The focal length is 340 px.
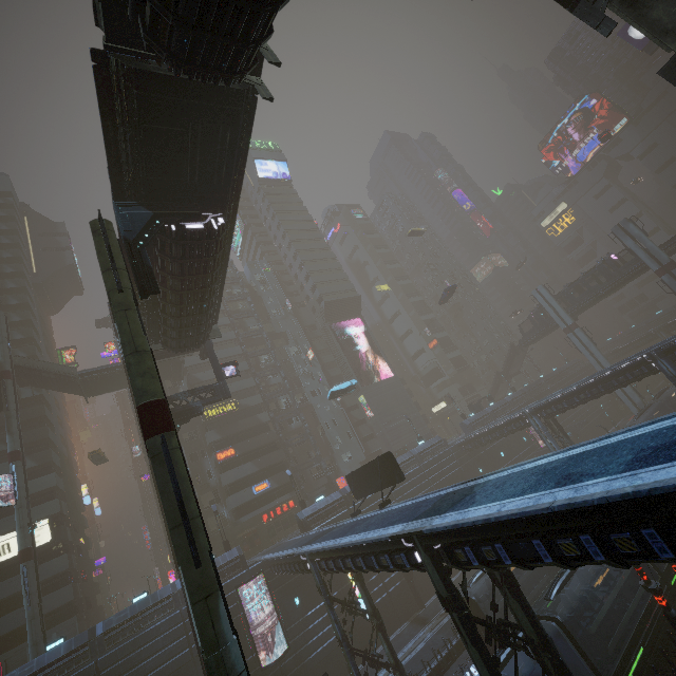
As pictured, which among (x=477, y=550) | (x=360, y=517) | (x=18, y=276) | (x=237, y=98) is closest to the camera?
(x=477, y=550)

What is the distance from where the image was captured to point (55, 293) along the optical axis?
59.3m

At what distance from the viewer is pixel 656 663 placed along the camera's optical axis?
53.8ft

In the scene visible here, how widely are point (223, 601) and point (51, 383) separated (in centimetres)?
4461

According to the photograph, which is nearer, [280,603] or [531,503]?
[531,503]

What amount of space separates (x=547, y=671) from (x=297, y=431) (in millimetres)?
46118

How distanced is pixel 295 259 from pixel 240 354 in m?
27.0

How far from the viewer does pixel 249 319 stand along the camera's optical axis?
206ft

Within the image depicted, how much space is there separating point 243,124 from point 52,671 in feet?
129

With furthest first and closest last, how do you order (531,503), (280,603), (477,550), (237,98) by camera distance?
(280,603)
(237,98)
(477,550)
(531,503)

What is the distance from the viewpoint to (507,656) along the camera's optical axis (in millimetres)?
15008

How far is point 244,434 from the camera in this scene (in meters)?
48.5

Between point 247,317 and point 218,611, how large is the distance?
5521 centimetres

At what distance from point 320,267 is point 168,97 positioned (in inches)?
2313

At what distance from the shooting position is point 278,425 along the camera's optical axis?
51.7 metres

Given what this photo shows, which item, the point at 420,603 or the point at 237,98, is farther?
the point at 420,603

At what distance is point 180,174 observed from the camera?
15172 mm

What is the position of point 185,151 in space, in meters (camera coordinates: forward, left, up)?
(14.43, 6.52, 7.96)

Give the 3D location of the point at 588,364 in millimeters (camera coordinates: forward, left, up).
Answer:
(74625, -55386, -5947)

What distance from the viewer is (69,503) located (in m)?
42.8

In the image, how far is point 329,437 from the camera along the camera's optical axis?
5597 centimetres

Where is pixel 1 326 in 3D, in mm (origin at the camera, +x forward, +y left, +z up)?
(37750, 37573, 1239)

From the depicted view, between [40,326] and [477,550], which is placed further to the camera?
[40,326]
